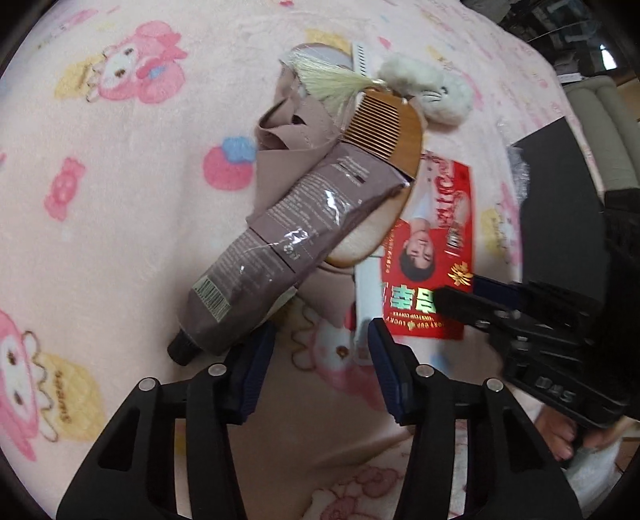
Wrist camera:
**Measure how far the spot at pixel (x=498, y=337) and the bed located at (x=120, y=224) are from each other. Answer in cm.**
18.4 cm.

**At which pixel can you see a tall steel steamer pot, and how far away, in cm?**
Not found.

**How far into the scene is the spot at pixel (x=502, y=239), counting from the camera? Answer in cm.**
18.0 cm.

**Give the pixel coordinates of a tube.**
(x=288, y=240)

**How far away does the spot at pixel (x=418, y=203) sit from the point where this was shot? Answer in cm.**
14.8 cm.

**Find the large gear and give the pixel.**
Not in frame.

